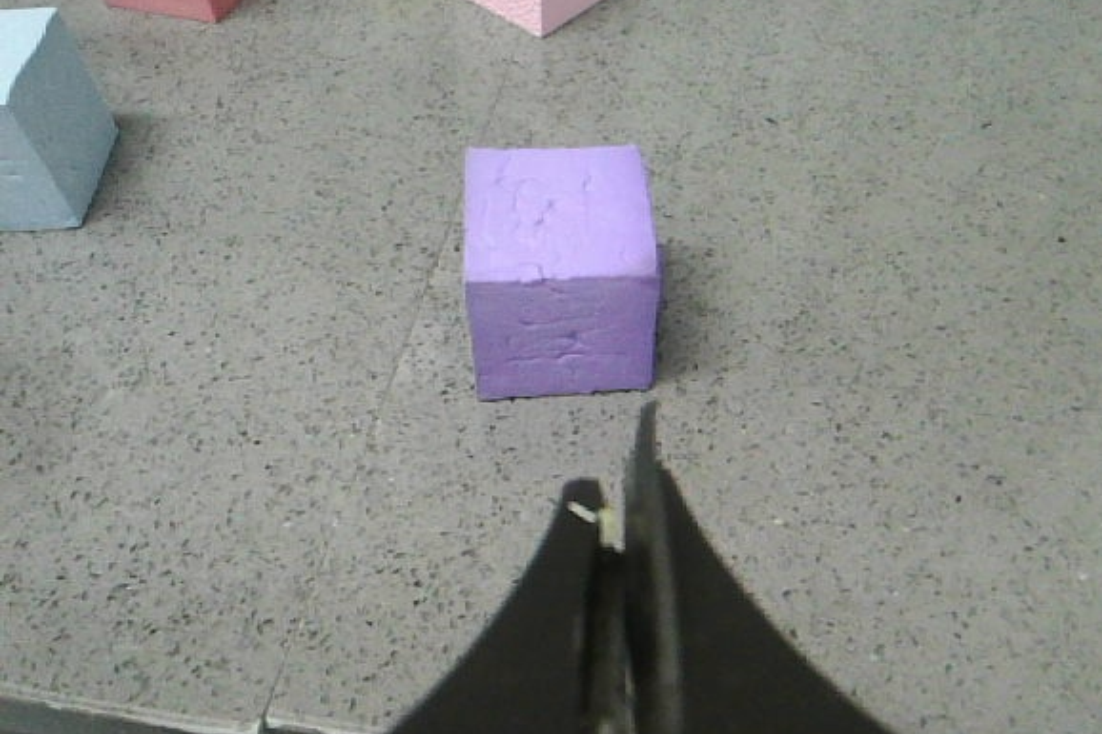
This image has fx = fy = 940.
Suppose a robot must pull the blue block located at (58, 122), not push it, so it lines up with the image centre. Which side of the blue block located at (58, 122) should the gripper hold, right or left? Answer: right
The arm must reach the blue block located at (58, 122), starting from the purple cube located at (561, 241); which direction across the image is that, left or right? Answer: left
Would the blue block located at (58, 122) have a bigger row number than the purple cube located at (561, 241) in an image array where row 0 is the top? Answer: no
